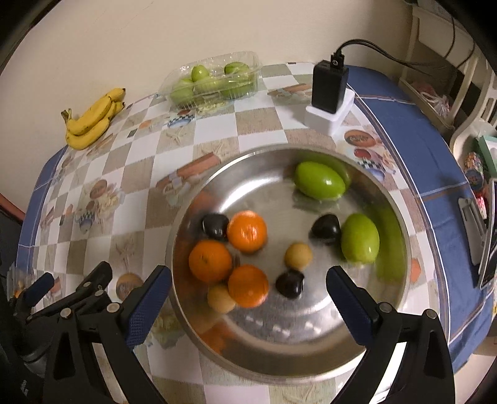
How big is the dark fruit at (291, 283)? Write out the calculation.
Actual size ≈ 2.4 cm
Endpoints: (275, 280), (303, 286)
Size in pixels = √((303 − 275)² + (286 − 280)²) = 29 px
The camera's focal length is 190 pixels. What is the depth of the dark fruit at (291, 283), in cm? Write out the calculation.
Distance from the camera = focal length × actual size / size in pixels = 190 × 2.4 / 29 = 15.7 cm
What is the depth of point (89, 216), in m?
0.247
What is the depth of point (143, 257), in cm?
20.4
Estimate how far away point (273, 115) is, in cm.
26.9
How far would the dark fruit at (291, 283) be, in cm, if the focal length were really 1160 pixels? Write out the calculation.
Distance from the camera = focal length × actual size / size in pixels = 1160 × 2.4 / 29 = 96.0 cm
